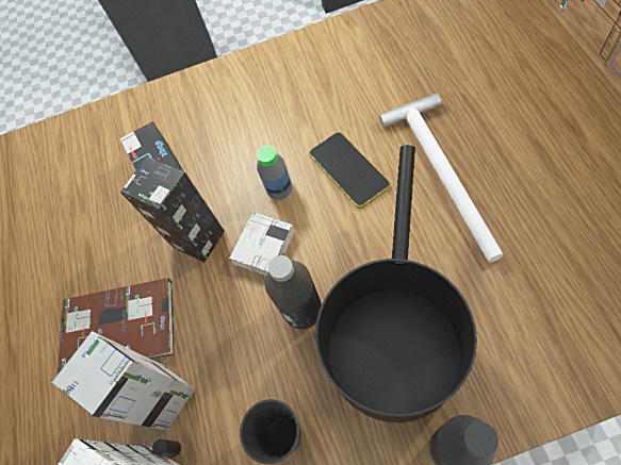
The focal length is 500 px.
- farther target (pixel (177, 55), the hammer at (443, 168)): pixel (177, 55)
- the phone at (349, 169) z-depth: 0.864 metres
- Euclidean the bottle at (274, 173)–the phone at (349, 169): 0.143 metres
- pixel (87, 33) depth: 2.444 metres
